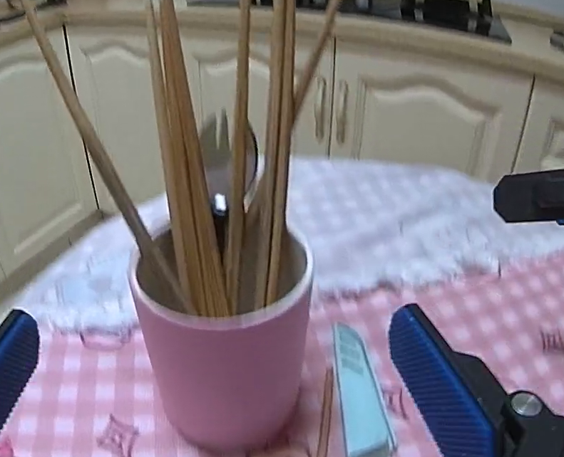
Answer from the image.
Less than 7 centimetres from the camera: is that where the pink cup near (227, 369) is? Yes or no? No.
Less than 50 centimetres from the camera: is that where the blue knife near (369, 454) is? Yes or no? Yes.
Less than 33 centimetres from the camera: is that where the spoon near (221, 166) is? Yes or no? Yes.
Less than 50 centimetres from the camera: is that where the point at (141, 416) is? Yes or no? Yes.
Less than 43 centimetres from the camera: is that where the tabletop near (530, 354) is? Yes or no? Yes.
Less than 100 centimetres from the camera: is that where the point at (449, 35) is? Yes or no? Yes.
